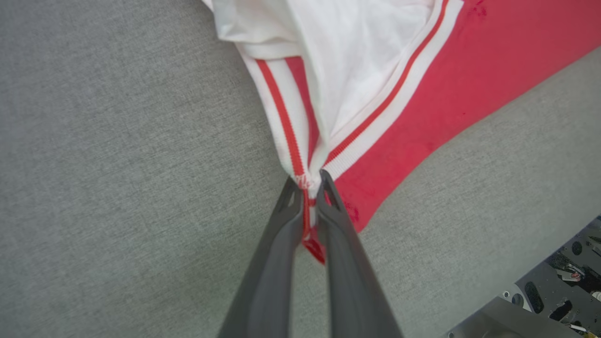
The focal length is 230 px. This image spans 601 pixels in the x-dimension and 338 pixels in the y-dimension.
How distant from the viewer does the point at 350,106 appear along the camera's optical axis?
4.84 inches

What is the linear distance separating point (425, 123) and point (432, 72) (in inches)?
1.27

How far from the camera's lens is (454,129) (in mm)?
145

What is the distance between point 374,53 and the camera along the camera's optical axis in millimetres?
126

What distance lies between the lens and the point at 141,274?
12.1cm

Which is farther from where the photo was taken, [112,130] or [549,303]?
[549,303]

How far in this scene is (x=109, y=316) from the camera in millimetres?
118

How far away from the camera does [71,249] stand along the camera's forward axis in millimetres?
117

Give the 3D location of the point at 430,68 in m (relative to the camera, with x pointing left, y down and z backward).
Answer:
(-0.080, -0.057, -0.139)

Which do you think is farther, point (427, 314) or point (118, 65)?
point (427, 314)

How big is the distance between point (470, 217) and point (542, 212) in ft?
0.219

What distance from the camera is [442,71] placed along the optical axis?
14.2cm

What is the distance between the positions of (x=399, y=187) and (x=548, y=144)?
0.124 metres

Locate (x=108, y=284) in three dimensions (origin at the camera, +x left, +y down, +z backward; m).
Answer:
(0.104, 0.067, -0.119)

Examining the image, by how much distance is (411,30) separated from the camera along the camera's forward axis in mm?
133

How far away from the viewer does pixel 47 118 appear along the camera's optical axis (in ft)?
0.391

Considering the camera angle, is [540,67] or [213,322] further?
[540,67]

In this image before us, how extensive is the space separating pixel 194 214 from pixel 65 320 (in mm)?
91

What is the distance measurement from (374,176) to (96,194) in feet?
0.509

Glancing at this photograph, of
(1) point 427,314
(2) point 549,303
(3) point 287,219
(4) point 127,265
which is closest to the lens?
(3) point 287,219

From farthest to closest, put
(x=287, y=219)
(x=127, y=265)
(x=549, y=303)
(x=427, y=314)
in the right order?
(x=549, y=303), (x=427, y=314), (x=127, y=265), (x=287, y=219)

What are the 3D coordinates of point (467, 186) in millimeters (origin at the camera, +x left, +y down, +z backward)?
(-110, 16, -147)

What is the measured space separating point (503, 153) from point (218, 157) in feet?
0.605
